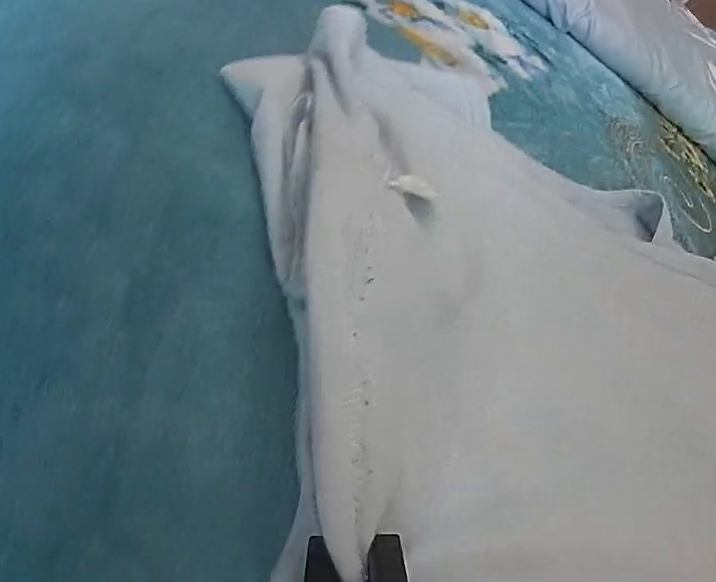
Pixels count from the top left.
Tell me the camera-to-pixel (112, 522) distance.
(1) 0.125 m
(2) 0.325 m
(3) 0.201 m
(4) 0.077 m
1
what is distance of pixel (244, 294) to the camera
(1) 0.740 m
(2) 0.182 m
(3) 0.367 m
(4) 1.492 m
2
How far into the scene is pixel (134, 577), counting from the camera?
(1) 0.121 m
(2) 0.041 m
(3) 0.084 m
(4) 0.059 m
1
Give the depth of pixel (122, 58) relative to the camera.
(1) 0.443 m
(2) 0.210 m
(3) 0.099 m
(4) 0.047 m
2
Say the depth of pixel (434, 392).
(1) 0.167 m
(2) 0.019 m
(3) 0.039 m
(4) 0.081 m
1
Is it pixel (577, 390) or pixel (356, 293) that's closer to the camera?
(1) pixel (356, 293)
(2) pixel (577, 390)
1
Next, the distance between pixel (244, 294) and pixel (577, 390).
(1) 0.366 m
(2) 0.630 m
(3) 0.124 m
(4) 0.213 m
3
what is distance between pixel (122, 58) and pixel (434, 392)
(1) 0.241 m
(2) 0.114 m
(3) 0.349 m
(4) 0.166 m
4
